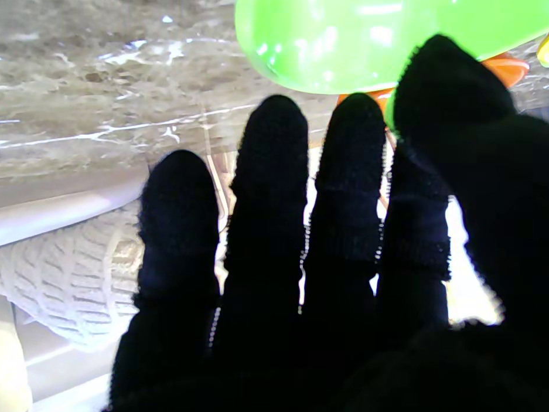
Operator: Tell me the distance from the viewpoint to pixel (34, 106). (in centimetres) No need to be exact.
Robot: 23 centimetres
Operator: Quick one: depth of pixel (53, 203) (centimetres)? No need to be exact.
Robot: 43 centimetres
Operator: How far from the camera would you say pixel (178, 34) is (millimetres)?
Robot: 174 millimetres
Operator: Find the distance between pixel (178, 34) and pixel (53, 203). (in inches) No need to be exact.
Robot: 14 inches
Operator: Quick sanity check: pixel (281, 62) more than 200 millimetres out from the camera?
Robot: No
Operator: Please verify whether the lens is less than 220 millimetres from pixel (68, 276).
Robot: No
